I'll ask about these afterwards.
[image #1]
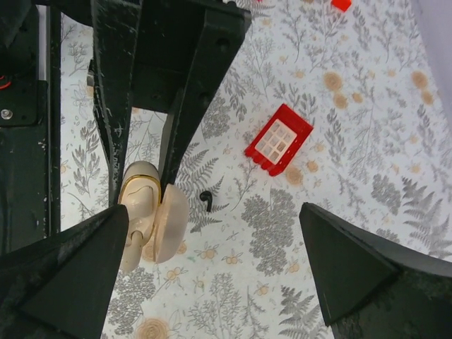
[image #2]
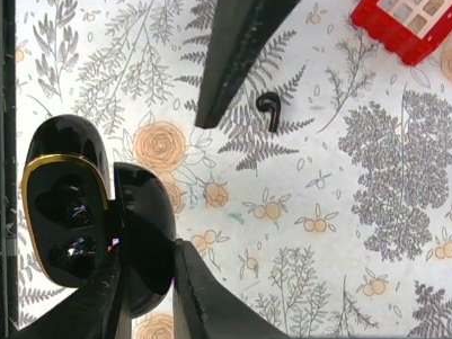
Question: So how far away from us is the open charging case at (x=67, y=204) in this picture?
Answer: It's about 0.128 m away.

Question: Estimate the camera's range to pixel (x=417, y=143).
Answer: Depth: 0.395 m.

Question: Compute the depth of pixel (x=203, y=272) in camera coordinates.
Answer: I'd estimate 0.115 m.

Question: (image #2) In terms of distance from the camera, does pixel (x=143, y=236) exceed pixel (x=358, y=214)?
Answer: nope

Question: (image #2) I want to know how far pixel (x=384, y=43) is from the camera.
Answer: Pixel (x=384, y=43) sits about 0.399 m away.

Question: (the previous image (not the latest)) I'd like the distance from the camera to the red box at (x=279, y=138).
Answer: Approximately 0.507 m.

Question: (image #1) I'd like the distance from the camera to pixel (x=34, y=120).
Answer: The camera is 0.410 m from pixel (x=34, y=120).

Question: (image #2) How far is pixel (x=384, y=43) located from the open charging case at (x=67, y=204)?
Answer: They're about 0.333 m apart.

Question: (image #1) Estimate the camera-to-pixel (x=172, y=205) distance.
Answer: It's 0.166 m away.

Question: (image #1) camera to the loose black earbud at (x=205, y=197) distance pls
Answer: About 0.444 m from the camera.

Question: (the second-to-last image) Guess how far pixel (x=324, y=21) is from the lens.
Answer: I'd estimate 0.602 m.

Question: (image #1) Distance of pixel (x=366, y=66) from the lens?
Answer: That's 0.599 m.

